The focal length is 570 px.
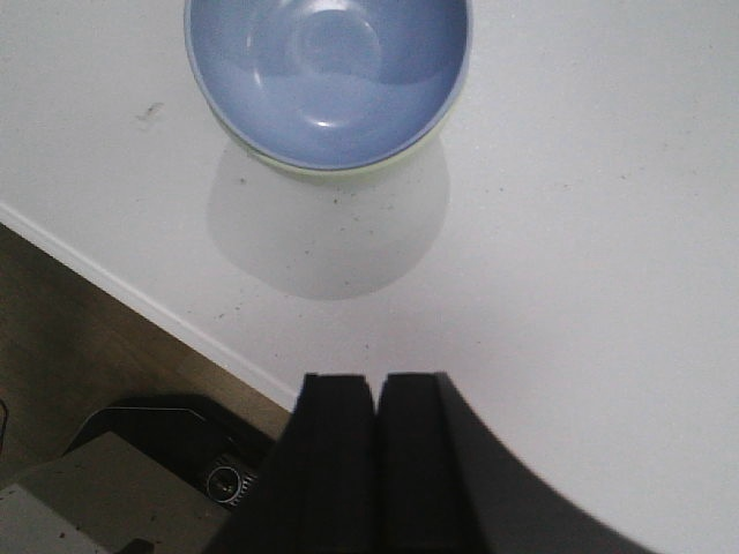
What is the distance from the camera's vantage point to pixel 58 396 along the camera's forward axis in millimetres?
1162

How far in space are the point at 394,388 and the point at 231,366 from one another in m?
0.208

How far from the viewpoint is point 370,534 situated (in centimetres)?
7.3

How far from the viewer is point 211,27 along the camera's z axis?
283mm

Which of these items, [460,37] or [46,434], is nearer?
[460,37]

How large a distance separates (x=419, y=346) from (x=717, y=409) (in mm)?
151

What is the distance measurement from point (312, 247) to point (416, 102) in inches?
3.83

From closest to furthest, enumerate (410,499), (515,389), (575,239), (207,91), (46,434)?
(410,499) < (207,91) < (515,389) < (575,239) < (46,434)

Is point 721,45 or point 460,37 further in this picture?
point 721,45

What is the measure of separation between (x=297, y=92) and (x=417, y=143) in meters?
0.091

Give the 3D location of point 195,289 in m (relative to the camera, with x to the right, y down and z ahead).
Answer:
(-0.094, 0.014, 0.315)

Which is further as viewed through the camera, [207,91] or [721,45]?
[721,45]

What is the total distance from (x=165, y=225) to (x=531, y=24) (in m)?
0.251

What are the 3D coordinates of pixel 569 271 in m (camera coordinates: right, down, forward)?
(0.110, 0.004, 0.309)

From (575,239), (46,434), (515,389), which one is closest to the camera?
(515,389)

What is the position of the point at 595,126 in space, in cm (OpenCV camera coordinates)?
(13.3, -8.0, 33.1)

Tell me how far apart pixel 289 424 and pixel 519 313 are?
0.748 ft

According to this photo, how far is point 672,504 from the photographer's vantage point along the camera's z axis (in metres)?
0.276

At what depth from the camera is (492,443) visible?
90 mm

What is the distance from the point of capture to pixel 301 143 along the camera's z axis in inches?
12.13

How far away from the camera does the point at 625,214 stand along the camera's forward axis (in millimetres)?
316

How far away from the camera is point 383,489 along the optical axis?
0.276 feet

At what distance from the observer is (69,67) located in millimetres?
356
